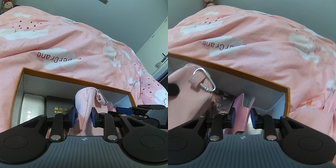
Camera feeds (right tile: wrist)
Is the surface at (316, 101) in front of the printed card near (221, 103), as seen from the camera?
No.
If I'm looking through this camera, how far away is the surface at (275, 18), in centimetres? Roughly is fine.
36 cm.
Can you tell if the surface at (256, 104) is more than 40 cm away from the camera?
No.
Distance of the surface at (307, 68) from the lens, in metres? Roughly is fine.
0.34 m.
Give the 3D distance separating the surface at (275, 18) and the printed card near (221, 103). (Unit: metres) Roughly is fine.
0.41 m.
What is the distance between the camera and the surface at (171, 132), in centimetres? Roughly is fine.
5 cm.
